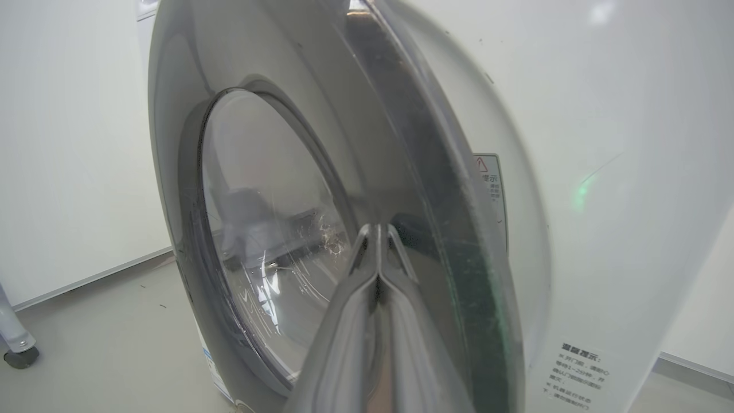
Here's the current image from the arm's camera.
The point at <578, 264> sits 14 centimeters from the camera.
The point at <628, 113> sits 11 centimeters from the camera.
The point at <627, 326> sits 13 centimeters from the camera.
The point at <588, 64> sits 12 centimeters from the camera.
